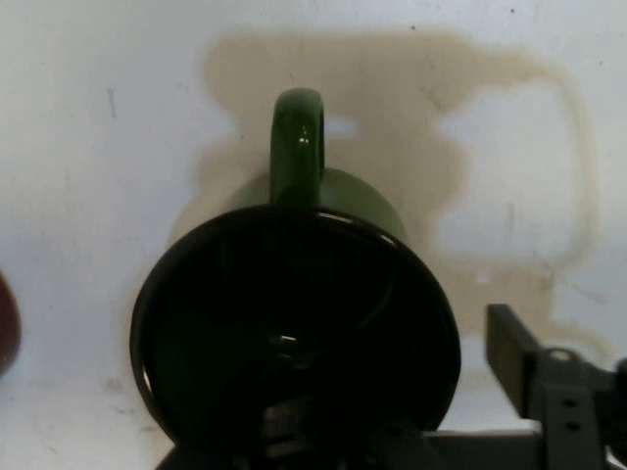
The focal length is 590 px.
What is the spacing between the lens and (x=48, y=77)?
0.703ft

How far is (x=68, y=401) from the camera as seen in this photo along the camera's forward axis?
26.4 cm

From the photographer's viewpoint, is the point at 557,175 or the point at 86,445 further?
the point at 86,445

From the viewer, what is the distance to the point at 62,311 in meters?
0.248

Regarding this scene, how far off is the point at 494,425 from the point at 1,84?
241mm

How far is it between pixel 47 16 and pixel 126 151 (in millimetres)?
52

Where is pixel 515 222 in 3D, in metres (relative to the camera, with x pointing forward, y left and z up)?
(0.227, -0.077, 0.004)

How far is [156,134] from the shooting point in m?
0.221

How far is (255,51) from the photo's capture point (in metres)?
0.209

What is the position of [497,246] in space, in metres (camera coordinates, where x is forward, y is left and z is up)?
(0.230, -0.071, -0.005)

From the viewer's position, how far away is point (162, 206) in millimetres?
230

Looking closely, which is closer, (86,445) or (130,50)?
(130,50)

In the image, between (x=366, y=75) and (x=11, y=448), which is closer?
(x=366, y=75)

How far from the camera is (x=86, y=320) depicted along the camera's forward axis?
249 millimetres

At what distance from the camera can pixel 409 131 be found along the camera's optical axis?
0.216 m

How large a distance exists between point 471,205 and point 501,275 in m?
0.032

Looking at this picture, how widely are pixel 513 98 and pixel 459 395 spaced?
12.6 centimetres

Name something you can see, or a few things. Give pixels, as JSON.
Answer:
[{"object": "dark green mug", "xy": [295, 324]}]
